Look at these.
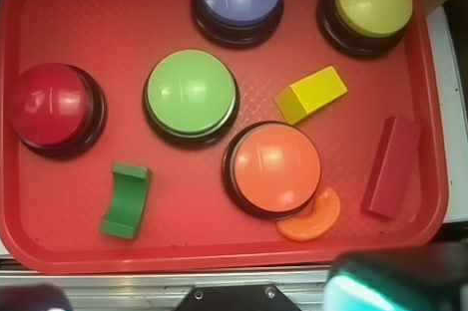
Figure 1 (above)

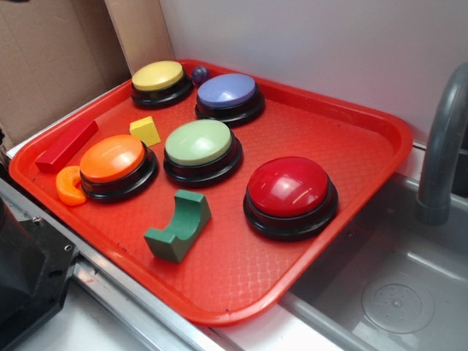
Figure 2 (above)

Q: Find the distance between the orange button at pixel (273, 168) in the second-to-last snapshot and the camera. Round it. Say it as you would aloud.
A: Ten inches
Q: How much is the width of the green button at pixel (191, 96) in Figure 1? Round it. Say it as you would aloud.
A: Three inches
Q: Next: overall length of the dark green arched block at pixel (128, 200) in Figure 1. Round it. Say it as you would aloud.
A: Two inches
